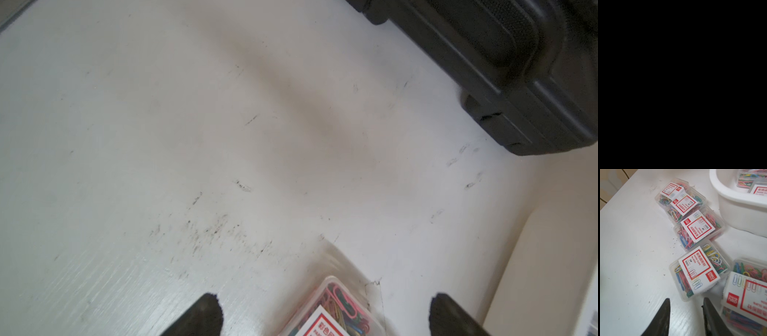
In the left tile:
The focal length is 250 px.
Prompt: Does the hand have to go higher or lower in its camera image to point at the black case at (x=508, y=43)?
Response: up

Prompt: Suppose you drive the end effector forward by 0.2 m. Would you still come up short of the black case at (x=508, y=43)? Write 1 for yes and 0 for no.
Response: 0

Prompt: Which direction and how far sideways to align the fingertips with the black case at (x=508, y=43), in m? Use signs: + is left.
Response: -0.132

